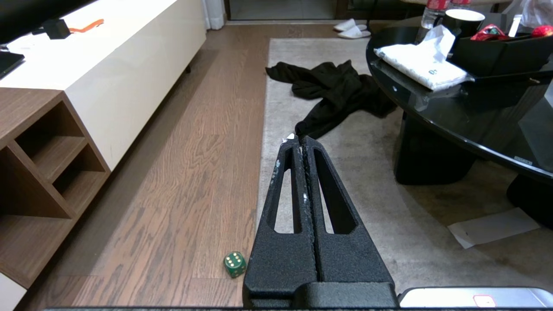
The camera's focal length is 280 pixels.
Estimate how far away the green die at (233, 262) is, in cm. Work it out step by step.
True span ≈ 6.1 cm
Endpoints: (229, 253), (240, 274)
Span in pixels = √((240 - 229)² + (274 - 253)²) = 24 px
Distance from the camera = focal length · true span / span in pixels = 280 · 6.1 / 24 = 71.2 cm
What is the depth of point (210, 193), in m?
0.96
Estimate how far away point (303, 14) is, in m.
2.31
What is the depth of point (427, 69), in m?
0.63
